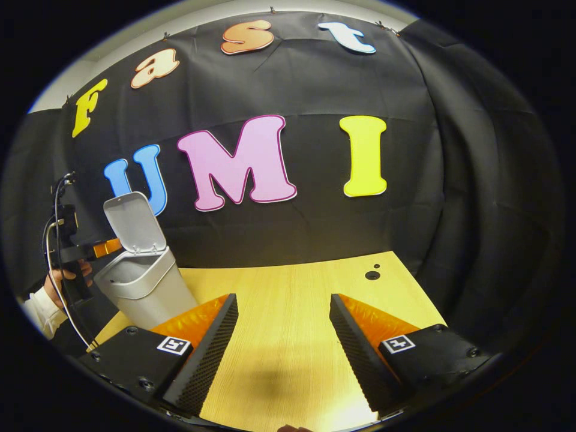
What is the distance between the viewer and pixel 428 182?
55.7cm

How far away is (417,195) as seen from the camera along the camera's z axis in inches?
22.89

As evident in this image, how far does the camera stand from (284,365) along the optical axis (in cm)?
30.0

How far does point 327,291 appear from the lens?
0.56 meters

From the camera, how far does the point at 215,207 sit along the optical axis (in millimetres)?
615

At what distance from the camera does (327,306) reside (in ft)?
1.60

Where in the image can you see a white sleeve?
(42,311)

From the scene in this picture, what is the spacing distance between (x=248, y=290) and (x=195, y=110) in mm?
705

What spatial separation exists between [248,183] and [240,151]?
4.61 inches

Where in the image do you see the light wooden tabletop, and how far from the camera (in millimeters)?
(297, 311), 483 millimeters

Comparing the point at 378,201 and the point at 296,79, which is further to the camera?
the point at 378,201

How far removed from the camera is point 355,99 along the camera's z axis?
0.46 m

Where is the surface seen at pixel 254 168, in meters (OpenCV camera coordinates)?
(-0.100, -0.163, 0.556)

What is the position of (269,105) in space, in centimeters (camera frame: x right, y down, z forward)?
(-4.7, -36.6, 47.5)

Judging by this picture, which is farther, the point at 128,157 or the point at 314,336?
the point at 128,157

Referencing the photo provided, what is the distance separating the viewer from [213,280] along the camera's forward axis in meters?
0.67

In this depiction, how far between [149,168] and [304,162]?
553 millimetres

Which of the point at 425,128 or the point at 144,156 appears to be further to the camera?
the point at 144,156

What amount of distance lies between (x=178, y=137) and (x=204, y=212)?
1.028 ft
